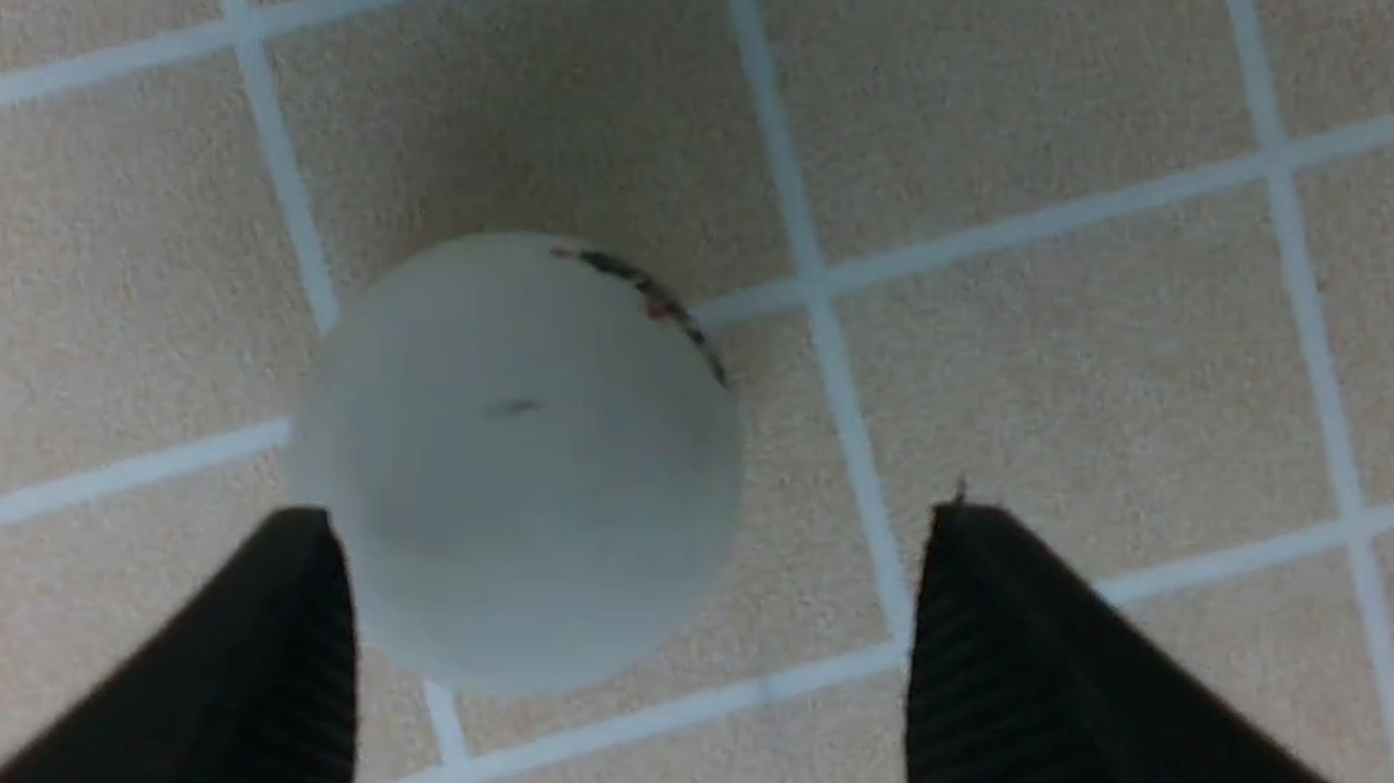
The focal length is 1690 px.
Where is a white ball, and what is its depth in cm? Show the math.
Pixel: (515, 451)
Edge pixels: (415, 257), (628, 665)
Size in pixels = √((628 − 415)² + (665 − 257)²) = 460 px
Real size ≈ 3.9 cm
Distance from the camera = focal length × real size / size in pixels = 1690 × 3.9 / 460 = 14.3 cm
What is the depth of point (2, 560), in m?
0.170
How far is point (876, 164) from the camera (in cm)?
17.0
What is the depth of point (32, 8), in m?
0.164
